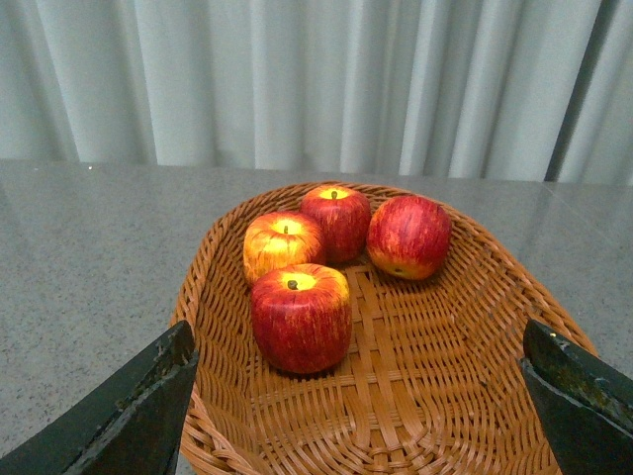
will need to grip the apple near column 300, row 302, how wide is it
(in millimetres) ~62 mm.
